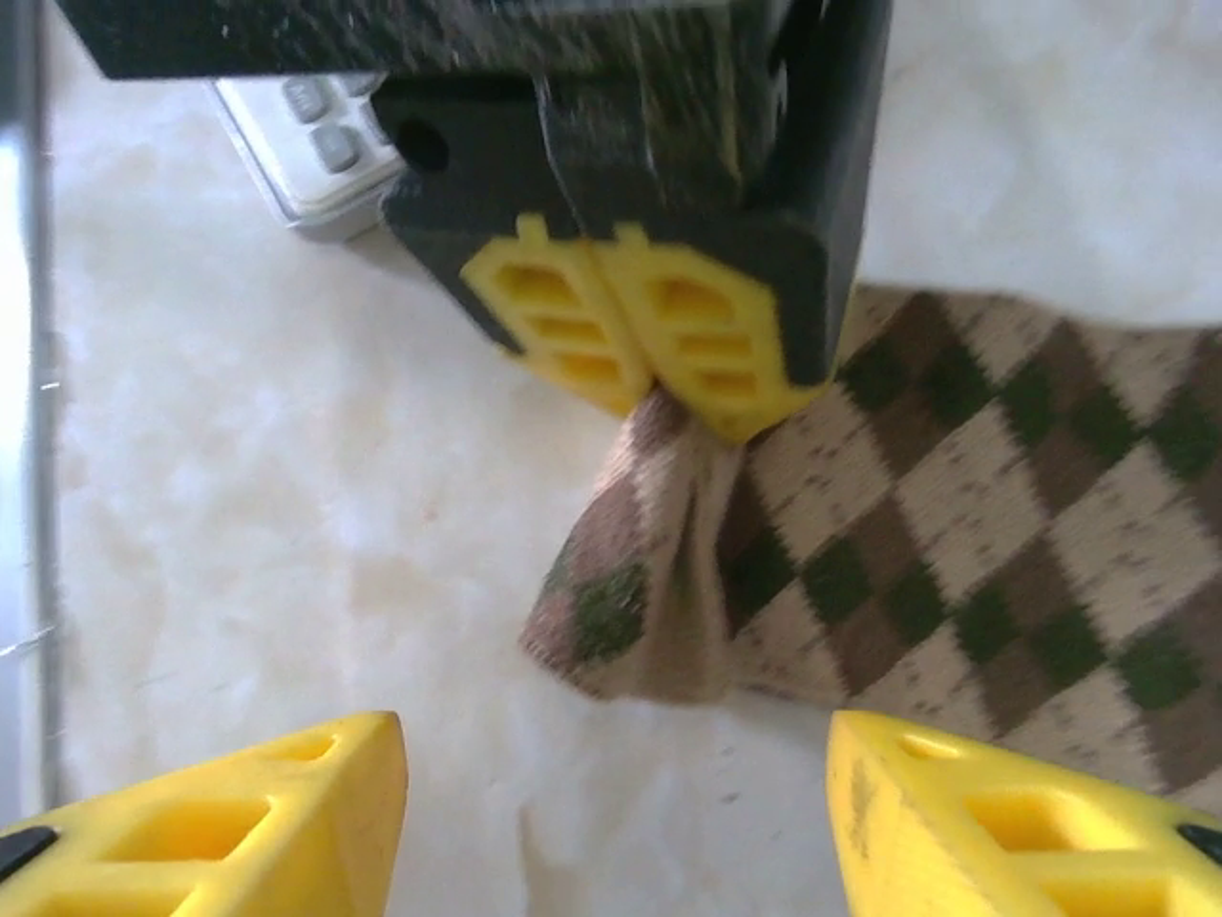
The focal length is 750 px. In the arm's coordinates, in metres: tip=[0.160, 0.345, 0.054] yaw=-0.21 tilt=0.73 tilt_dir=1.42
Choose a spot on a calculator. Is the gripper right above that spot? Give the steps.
Calculator: pixel (319, 157)
Going straight down, the gripper lands at: (628, 729)
Gap right in the image ≈ -0.060 m
Gap up in the image ≈ 0.110 m
Image right, in the arm's axes = (cos(yaw), sin(yaw)) = (cos(-0.21), sin(-0.21)) = (0.978, -0.208)
Image up, in the arm's axes = (-sin(yaw), cos(yaw)) = (0.208, 0.978)
Move = gap right × image right + gap up × image up = -0.060 × (0.978, -0.208) + 0.110 × (0.208, 0.978) = (-0.036, 0.120) m
Target = tip + move = (0.160, 0.345) + (-0.036, 0.120) = (0.124, 0.465) m
Length of the move = √((-0.036)² + 0.120²) = 0.125 m
Lined up (within 0.02 m)? 0.125 ≥ 0.02, so no
